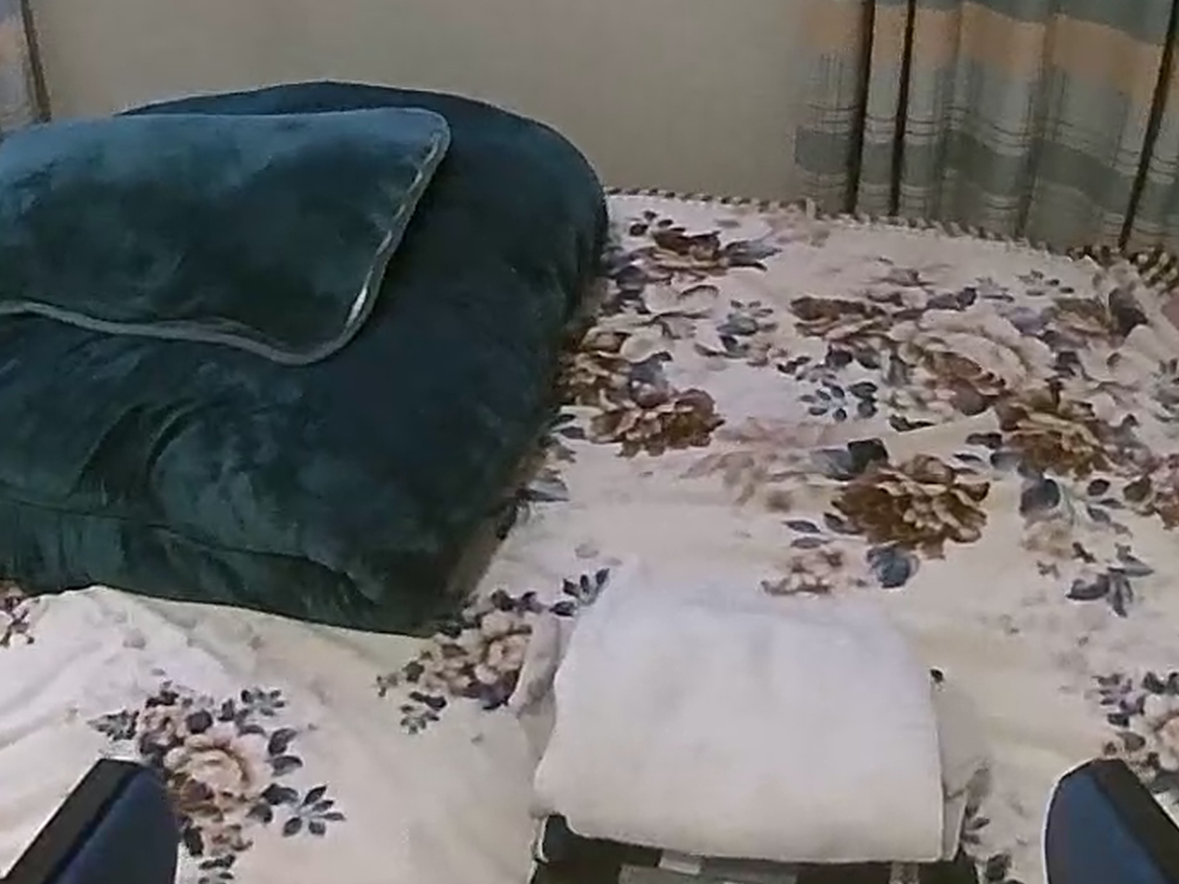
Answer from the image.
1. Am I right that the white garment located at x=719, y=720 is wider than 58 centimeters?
no
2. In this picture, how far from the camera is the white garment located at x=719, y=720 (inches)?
Measured from the camera, the white garment located at x=719, y=720 is 25.1 inches away.
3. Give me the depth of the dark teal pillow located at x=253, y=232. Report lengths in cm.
The range from the camera to the dark teal pillow located at x=253, y=232 is 103.7 centimeters.
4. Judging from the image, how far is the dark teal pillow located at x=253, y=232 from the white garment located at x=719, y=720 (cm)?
As the crow flies, the dark teal pillow located at x=253, y=232 to the white garment located at x=719, y=720 is 71.4 centimeters.
